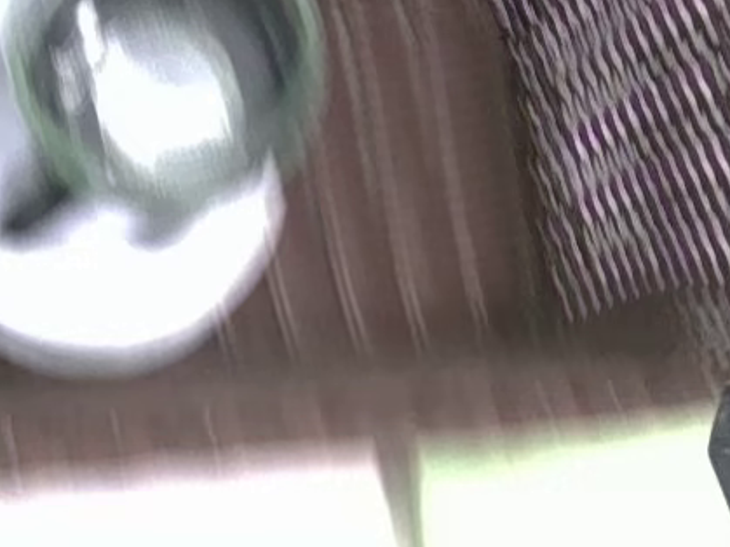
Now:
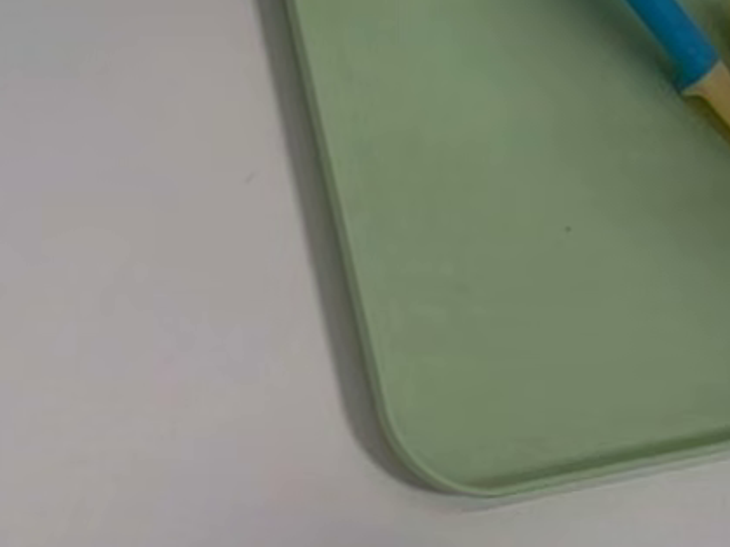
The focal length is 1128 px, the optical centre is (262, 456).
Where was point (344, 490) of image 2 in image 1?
out of view
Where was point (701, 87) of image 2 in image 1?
out of view
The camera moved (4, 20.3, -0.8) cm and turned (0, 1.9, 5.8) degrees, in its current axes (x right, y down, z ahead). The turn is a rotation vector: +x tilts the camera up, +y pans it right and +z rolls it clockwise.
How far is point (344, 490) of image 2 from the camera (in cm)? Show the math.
Match in image 1: out of view, so can't triangulate
Depth: about 35.4 cm
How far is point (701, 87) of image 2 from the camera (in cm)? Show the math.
Match in image 1: out of view, so can't triangulate
Depth: about 40.2 cm
